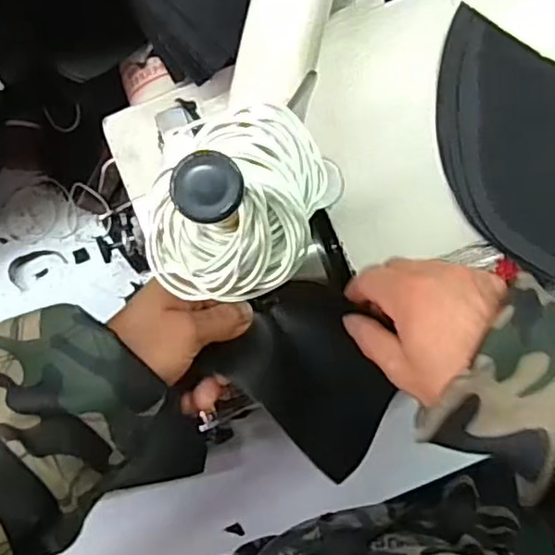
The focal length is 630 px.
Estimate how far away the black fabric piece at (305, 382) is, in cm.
39.8
